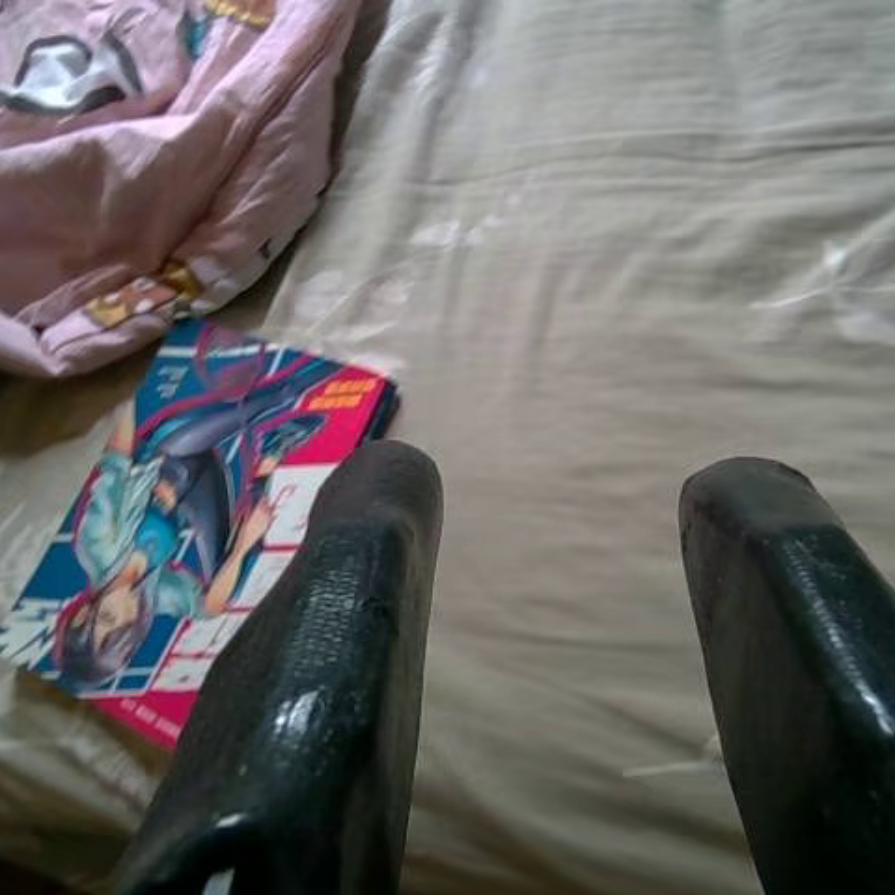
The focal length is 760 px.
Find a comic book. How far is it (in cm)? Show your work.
Location: (189, 534)
Edge pixels: (84, 698), (296, 349)
Span in pixels = √((296 − 84)² + (698 − 349)²) = 408 px
Actual span ≈ 20.4 cm
Distance = focal length × actual span ÷ span in pixels = 760 × 20.4 ÷ 408 = 38.0 cm
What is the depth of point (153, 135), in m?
0.41
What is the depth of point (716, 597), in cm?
8.9
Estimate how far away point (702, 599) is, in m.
0.10
